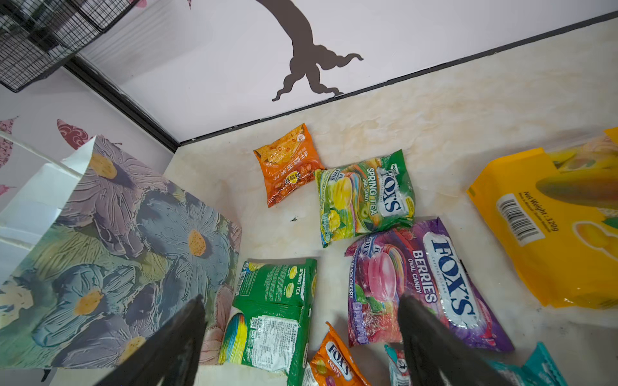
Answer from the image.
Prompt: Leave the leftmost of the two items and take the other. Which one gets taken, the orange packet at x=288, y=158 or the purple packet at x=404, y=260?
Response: The purple packet.

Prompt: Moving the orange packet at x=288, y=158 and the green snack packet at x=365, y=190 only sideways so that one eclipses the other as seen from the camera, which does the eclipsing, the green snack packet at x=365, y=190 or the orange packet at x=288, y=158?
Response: The green snack packet.

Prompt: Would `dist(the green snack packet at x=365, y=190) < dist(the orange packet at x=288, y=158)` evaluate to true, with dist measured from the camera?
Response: Yes.

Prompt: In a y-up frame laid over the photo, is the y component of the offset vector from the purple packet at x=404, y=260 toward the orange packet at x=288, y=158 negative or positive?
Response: Positive.

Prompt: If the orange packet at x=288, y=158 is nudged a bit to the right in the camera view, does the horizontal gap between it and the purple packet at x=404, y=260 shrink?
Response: Yes.

